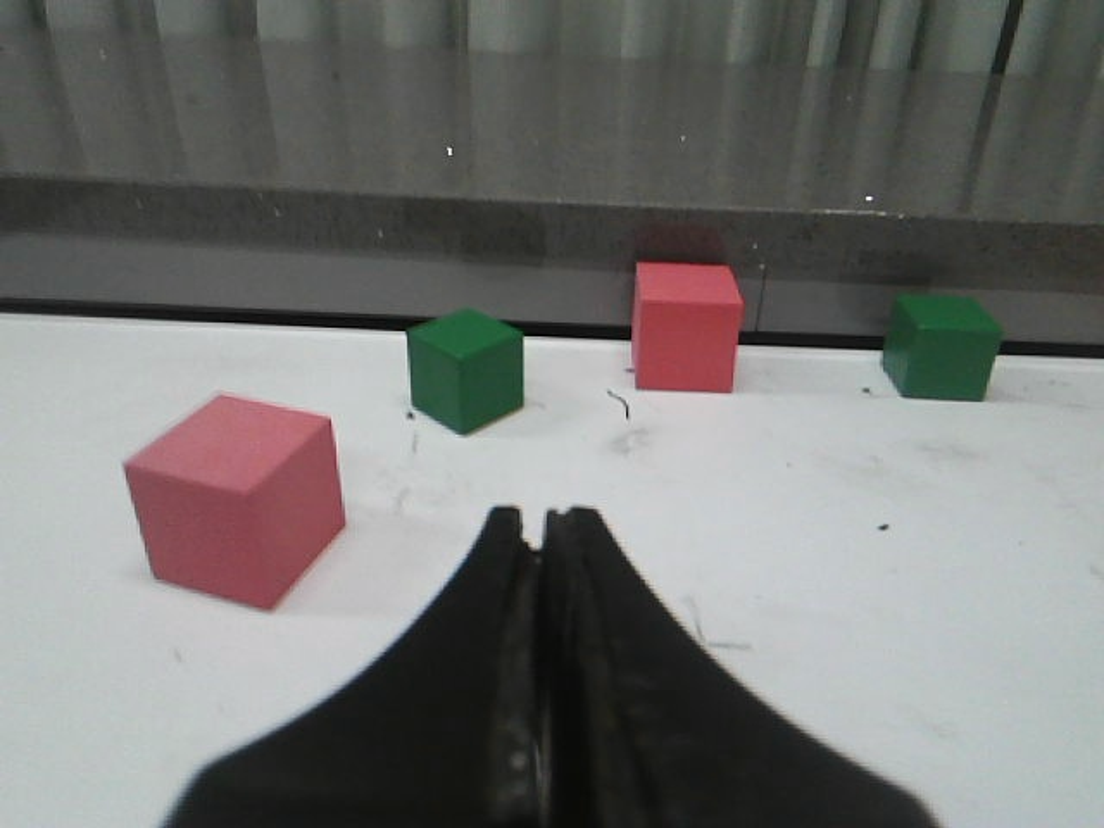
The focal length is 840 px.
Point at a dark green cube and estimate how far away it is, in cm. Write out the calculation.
Position in the image: (466, 354)
Endpoints: (408, 374), (522, 368)
Apparent span = √((522 − 408)² + (374 − 368)²) = 114 px
Real span ≈ 6.4 cm
Depth = focal length × real span ÷ apparent span = 840 × 6.4 ÷ 114 = 47.2 cm
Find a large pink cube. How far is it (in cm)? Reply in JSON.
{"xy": [235, 490], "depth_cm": 32.2}
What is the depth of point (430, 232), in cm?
55.3
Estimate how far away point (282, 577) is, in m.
0.35
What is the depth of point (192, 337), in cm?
56.6
